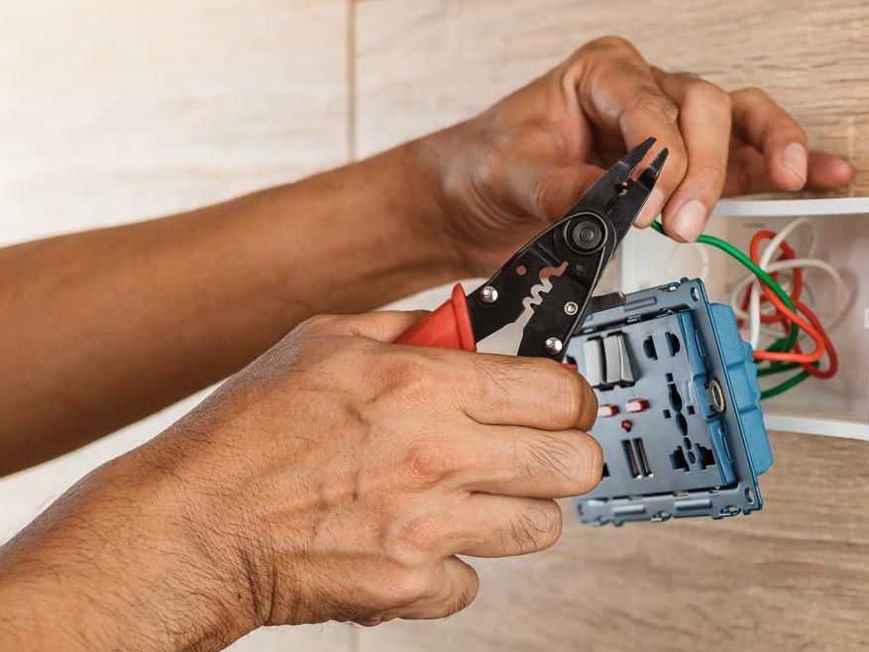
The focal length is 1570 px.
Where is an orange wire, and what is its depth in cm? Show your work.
Location: (794, 318)
Opposite edges: (759, 230), (820, 378)
Apparent size = √((820 - 759)² + (378 - 230)²) = 160 px
True size ≈ 5.6 cm
Distance = focal length · true size / apparent size = 1570 · 5.6 / 160 = 55.0 cm
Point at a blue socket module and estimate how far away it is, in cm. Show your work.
Location: (671, 408)
Opposite edges: (657, 286), (686, 516)
Apparent size = √((686 - 657)² + (516 - 286)²) = 232 px
True size ≈ 7.8 cm
Distance = focal length · true size / apparent size = 1570 · 7.8 / 232 = 52.8 cm
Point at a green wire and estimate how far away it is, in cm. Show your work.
Location: (783, 298)
Opposite edges: (711, 236), (798, 384)
Apparent size = √((798 - 711)² + (384 - 236)²) = 172 px
True size ≈ 6.2 cm
Distance = focal length · true size / apparent size = 1570 · 6.2 / 172 = 56.6 cm
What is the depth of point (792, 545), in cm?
59.3
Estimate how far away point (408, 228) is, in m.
0.658
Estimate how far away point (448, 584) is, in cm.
49.3
